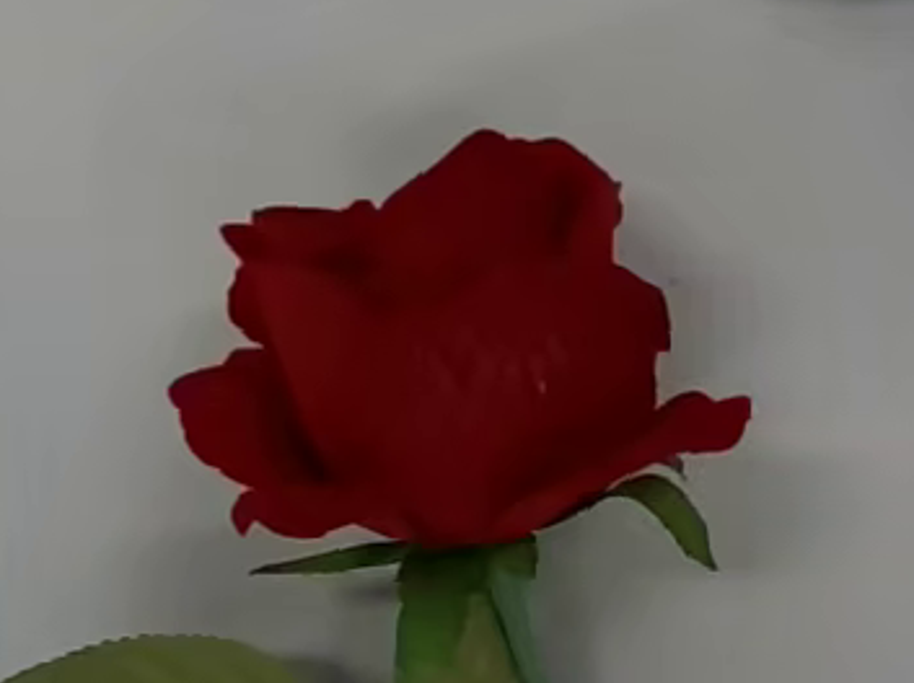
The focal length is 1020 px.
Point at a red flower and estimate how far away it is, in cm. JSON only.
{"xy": [493, 342], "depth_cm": 14.8}
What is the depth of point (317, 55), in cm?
20.9
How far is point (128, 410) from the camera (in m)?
0.215
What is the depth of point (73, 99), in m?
0.215
